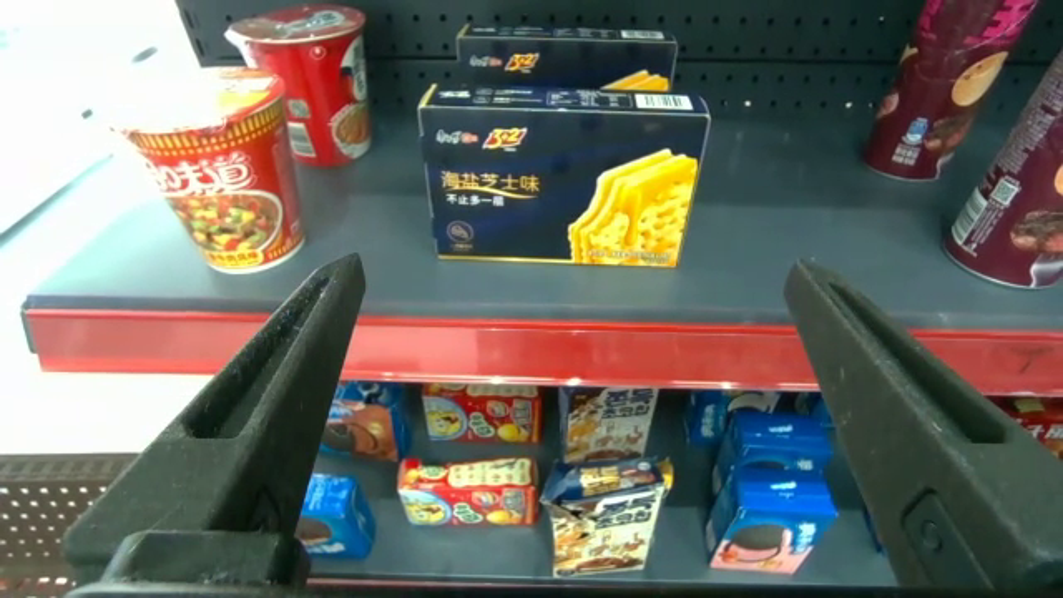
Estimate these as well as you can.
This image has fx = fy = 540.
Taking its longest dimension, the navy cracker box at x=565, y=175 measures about 152mm.
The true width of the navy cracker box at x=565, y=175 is 101mm.
